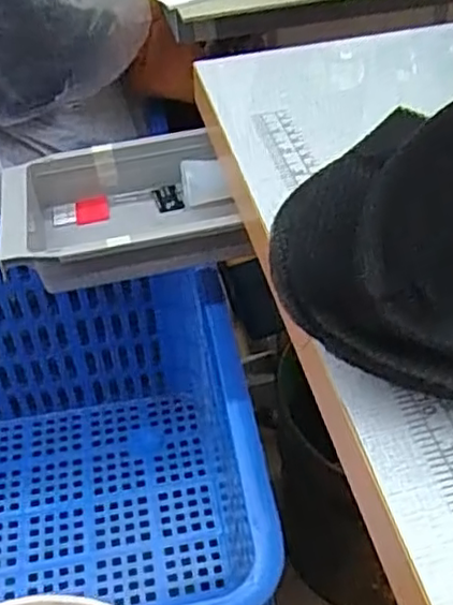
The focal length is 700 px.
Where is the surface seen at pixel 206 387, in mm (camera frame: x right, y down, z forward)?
(-24, 100, 835)

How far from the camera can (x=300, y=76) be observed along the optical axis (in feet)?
1.95

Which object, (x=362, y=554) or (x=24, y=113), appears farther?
(x=362, y=554)

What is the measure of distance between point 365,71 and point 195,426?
0.43 metres

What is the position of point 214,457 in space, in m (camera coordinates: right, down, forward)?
(-0.014, 0.171, 0.790)

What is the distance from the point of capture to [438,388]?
275mm

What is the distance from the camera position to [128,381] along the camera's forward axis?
82.8 cm

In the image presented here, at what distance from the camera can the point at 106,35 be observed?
652 millimetres

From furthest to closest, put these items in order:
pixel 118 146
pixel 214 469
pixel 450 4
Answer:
1. pixel 214 469
2. pixel 450 4
3. pixel 118 146

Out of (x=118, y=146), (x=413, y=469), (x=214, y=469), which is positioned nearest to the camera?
(x=413, y=469)

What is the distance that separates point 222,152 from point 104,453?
409 millimetres

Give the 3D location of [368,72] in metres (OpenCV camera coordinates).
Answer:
(0.125, -0.203, 0.611)

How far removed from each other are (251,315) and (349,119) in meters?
0.38

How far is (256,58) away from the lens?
568 mm

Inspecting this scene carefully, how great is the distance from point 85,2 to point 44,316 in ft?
1.07

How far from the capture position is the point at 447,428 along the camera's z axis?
29.8cm

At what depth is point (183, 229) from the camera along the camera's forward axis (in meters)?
0.47

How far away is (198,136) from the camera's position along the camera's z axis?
0.55 metres

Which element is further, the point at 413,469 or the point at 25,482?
the point at 25,482

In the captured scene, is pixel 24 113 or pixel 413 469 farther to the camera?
pixel 24 113

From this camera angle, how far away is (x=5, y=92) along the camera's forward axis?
605 mm

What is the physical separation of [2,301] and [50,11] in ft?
0.96

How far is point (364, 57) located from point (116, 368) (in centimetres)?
43.7
